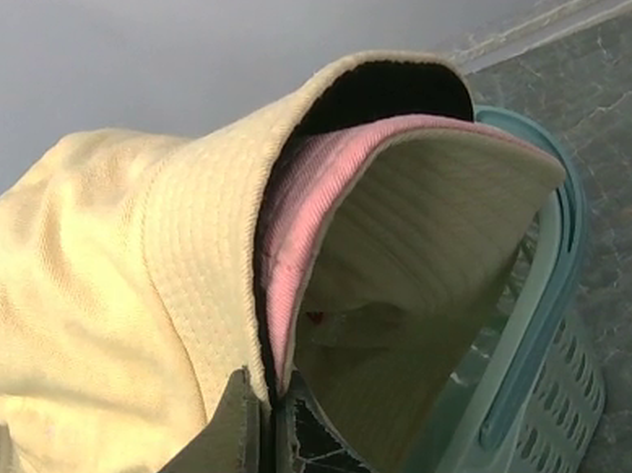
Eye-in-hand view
Were the beige hat seen at (125, 286) exchanged with an item placed at the very middle of the picture, in which direction, right or left, would the beige hat seen at (125, 286) be carried? -> right
If you pull the beige hat seen at (125, 286) toward the centre of the photo, on which side of it are you, right or left? -> right
